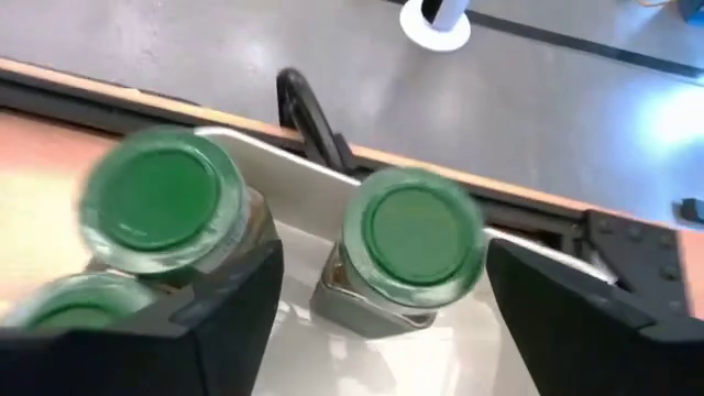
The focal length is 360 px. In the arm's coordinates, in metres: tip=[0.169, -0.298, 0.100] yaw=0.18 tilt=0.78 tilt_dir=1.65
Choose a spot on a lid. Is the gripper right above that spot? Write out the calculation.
Lid: pixel (414, 223)
Going straight down, the gripper lands at: (385, 256)
Offset right in the picture ≈ 0.009 m
Offset up in the picture ≈ 0.009 m
Picture right, in the arm's axes = (cos(yaw), sin(yaw)) = (cos(0.18), sin(0.18)) = (0.984, 0.179)
Picture up, in the arm's axes = (-sin(yaw), cos(yaw)) = (-0.179, 0.984)
Move = offset right × picture right + offset up × picture up = 0.009 × (0.984, 0.179) + 0.009 × (-0.179, 0.984) = (0.007, 0.010) m
Target = tip + move = (0.169, -0.298) + (0.007, 0.010) = (0.176, -0.288) m
Distance to move = √(0.007² + 0.010²) = 0.012 m
Lined up (within 0.02 m)? 0.012 < 0.02, so yes
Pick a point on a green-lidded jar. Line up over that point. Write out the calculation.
Green-lidded jar: pixel (174, 215)
Going straight down, the gripper lands at: (385, 256)
Offset right in the picture ≈ -0.061 m
Offset up in the picture ≈ 0.007 m
Picture right, in the arm's axes = (cos(yaw), sin(yaw)) = (cos(0.18), sin(0.18)) = (0.984, 0.179)
Picture up, in the arm's axes = (-sin(yaw), cos(yaw)) = (-0.179, 0.984)
Move = offset right × picture right + offset up × picture up = -0.061 × (0.984, 0.179) + 0.007 × (-0.179, 0.984) = (-0.061, -0.004) m
Target = tip + move = (0.169, -0.298) + (-0.061, -0.004) = (0.108, -0.302) m
Distance to move = √((-0.061)² + (-0.004)²) = 0.061 m
Lined up before the move (within 0.02 m)? 0.061 ≥ 0.02, so no
